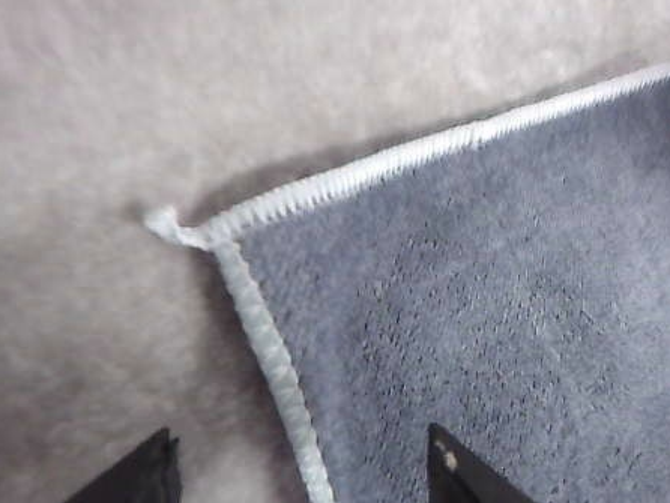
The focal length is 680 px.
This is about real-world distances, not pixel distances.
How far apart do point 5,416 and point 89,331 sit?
0.020 metres

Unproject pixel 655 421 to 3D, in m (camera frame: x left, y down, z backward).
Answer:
(-0.107, 0.057, -0.232)

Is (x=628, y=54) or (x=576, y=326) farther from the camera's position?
(x=628, y=54)

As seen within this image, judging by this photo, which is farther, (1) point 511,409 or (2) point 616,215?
(2) point 616,215

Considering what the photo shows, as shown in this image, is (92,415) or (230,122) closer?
(92,415)

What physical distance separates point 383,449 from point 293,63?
0.094 metres

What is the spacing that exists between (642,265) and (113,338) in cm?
19.1

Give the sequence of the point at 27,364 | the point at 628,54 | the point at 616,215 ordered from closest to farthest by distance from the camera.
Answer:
the point at 27,364 < the point at 616,215 < the point at 628,54

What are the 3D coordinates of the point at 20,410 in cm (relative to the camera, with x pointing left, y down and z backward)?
(5.4, 2.7, -11.4)

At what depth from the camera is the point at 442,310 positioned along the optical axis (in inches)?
7.05

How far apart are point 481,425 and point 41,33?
5.43 inches

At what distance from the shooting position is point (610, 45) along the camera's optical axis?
0.860 feet

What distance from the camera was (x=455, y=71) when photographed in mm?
204

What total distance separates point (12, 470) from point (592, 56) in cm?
22.9

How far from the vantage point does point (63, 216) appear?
0.410 ft

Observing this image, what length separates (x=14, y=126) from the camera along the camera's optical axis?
12.3 centimetres

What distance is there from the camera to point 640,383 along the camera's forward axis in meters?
0.231

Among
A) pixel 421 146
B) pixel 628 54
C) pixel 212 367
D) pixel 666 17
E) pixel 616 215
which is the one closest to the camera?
pixel 212 367

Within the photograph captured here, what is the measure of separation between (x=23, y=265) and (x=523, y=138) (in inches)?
6.03

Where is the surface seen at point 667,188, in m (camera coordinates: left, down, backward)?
(-0.125, -0.023, -0.267)

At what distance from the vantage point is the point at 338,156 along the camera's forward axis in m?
0.169

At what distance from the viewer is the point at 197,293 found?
0.456ft

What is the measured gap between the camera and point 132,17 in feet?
0.465
